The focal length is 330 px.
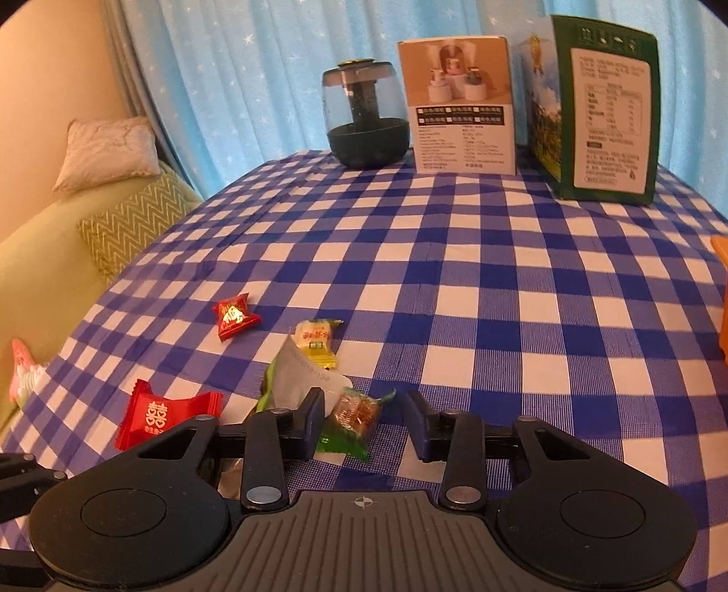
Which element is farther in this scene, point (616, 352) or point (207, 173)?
point (207, 173)

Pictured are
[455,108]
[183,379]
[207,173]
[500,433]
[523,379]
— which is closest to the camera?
[500,433]

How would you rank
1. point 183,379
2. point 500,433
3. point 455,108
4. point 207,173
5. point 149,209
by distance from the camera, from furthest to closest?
point 207,173 > point 149,209 > point 455,108 > point 183,379 > point 500,433

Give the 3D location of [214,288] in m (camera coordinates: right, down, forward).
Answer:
(-0.139, -0.025, 0.298)

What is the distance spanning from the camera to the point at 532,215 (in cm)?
28.8

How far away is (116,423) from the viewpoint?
194 mm

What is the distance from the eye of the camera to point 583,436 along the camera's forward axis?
135 mm

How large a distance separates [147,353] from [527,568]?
29.5 cm

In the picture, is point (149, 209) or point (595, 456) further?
point (149, 209)

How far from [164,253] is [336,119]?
32.1 cm

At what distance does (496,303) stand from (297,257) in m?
0.18

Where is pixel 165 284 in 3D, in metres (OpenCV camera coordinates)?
(-0.216, -0.034, 0.328)

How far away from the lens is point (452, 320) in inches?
8.34

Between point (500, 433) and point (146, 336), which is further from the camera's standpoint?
point (146, 336)

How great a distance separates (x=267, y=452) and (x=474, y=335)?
0.16 meters

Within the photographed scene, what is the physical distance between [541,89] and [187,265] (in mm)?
451

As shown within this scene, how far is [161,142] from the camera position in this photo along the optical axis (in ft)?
3.56

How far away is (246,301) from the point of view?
0.843 feet

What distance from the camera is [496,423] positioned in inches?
6.06

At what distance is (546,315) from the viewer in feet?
0.65

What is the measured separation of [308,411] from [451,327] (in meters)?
0.13

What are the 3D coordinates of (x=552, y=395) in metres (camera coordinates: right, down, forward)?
(0.100, 0.043, 0.156)

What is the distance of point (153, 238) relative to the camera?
972mm
